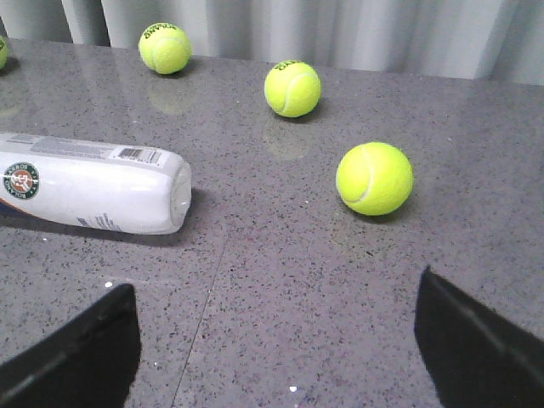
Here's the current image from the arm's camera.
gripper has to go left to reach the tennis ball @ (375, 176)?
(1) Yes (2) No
(2) No

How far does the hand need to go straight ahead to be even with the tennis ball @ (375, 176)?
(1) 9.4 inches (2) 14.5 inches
(1) 9.4 inches

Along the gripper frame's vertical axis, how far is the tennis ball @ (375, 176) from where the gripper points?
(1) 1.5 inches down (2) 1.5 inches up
(1) 1.5 inches down

